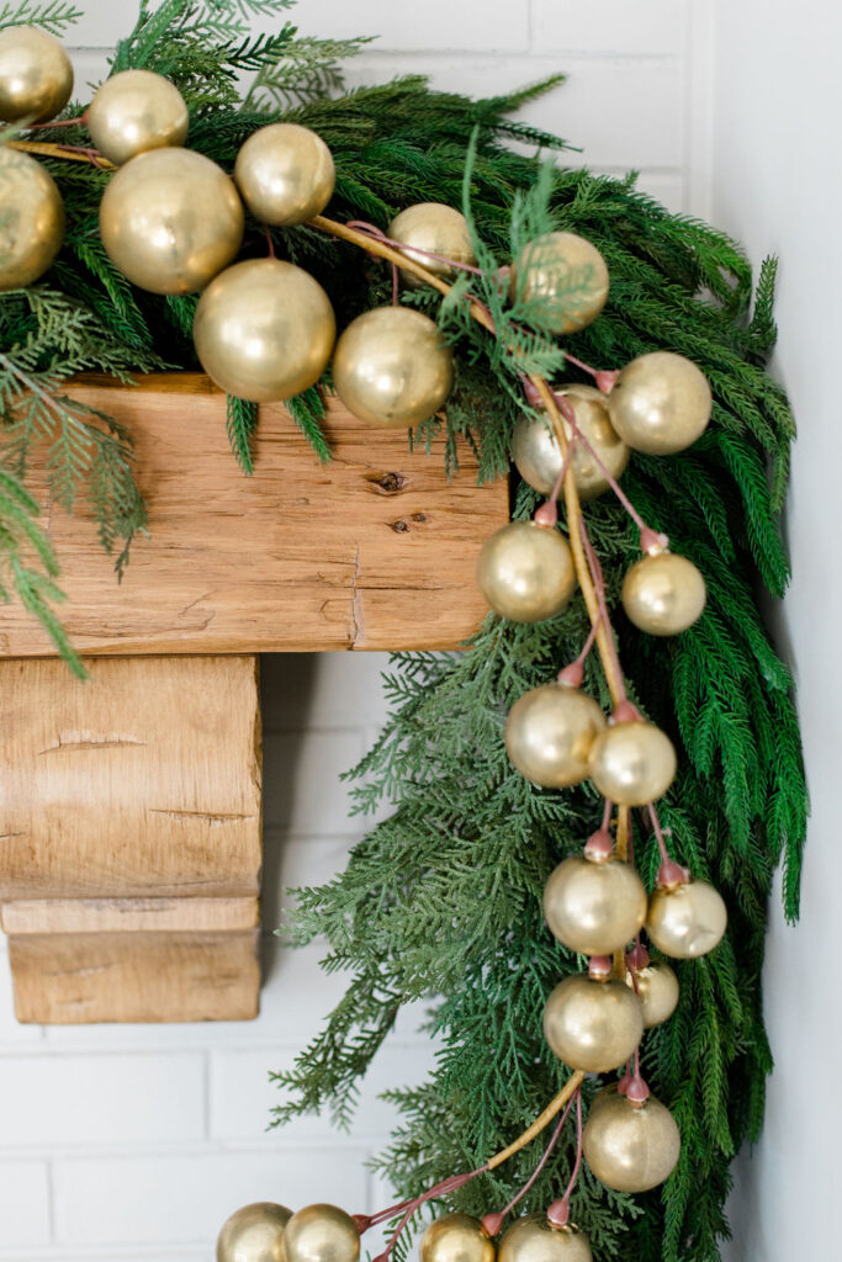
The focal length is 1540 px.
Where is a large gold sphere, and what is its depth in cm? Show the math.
Location: (170, 221)
Opposite edges: (165, 149), (175, 293)
Span in pixels = sqrt((175 - 165)^2 + (293 - 149)^2) = 144 px
True span: about 6.0 cm
Depth = focal length * true span / span in pixels = 1540 * 6.0 / 144 = 64.2 cm
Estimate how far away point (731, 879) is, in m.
0.835
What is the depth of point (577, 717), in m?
0.647
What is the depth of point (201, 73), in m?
0.778
